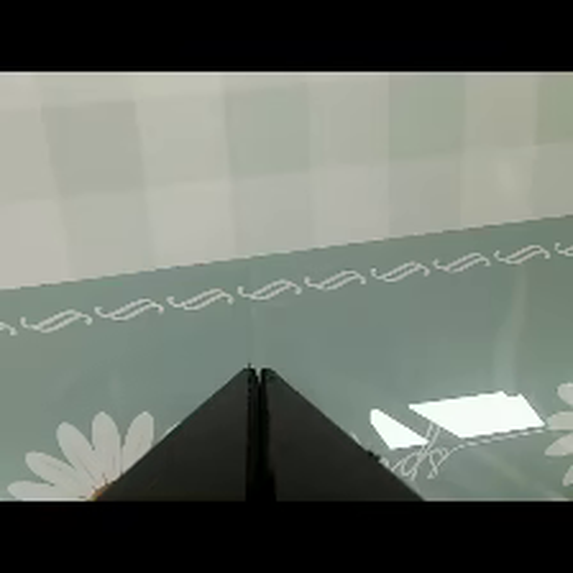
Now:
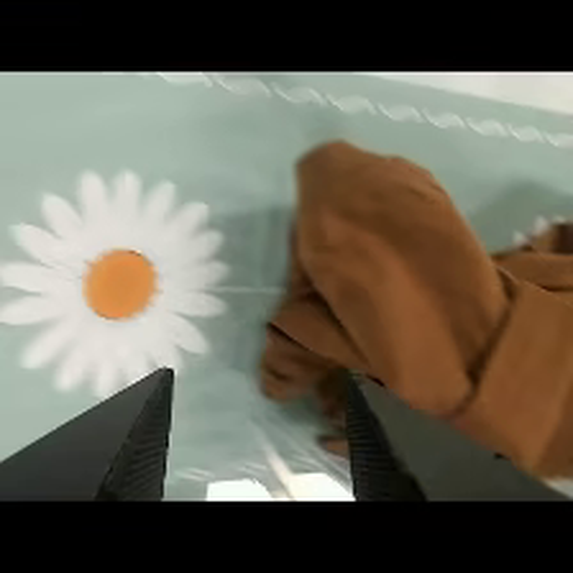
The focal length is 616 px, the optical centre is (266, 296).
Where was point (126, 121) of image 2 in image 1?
[98, 369]
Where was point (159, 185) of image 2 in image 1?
[144, 417]
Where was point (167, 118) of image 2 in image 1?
[139, 355]
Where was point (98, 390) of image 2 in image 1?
out of view
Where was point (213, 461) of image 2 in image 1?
out of view
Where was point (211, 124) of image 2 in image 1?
[186, 348]
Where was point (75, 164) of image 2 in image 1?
[57, 419]
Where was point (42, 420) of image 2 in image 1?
out of view
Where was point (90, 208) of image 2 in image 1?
[80, 453]
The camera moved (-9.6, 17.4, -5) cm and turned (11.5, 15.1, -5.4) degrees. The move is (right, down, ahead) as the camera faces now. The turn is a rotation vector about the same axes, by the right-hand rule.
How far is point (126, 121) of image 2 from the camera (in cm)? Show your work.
Same point in image 1: (98, 369)
Lens distortion: small
Without the rotation = (98, 369) rotated by (-11.5, -15.1, 5.4) degrees = (-122, 489)
Disparity in y = 489 - 121 = 368 px
Pixels from centre = 489 - 296 = 193 px
Depth = (focal length * move down - pixels from centre * move ahead) / disparity = (616 * 17.4 - 193 * (-5)) / 368 = (10718.4 - (-965)) / 368 = 11683.4 / 368 = 31.7 cm
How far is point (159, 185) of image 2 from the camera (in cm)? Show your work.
Same point in image 1: (144, 417)
Lens distortion: small
Without the rotation = (144, 417) rotated by (-11.5, -15.1, 5.4) degrees = (-73, 550)
Disparity in y = 550 - 185 = 365 px
Pixels from centre = 550 - 296 = 254 px
Depth = (focal length * move down - pixels from centre * move ahead) / disparity = (616 * 17.4 - 254 * (-5)) / 365 = (10718.4 - (-1270)) / 365 = 11988.4 / 365 = 32.8 cm
